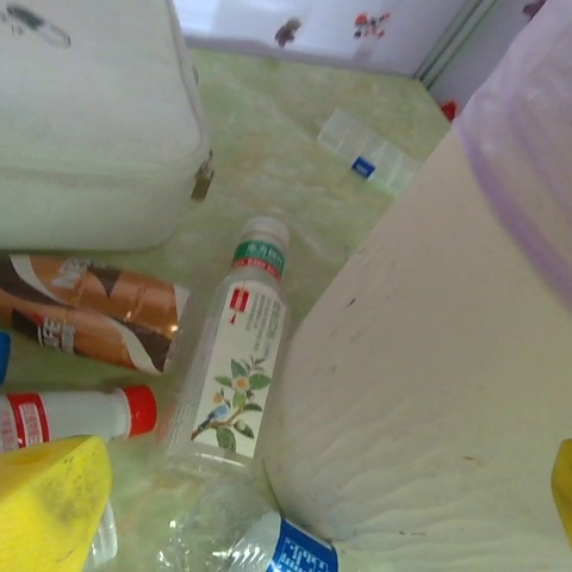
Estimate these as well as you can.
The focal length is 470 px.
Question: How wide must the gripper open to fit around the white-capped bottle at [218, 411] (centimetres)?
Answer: 5.2 centimetres

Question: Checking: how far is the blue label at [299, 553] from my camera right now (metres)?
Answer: 0.252 metres

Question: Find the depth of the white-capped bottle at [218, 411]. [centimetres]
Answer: 26.8 centimetres

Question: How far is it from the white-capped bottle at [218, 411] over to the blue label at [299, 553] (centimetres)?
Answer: 8.8 centimetres

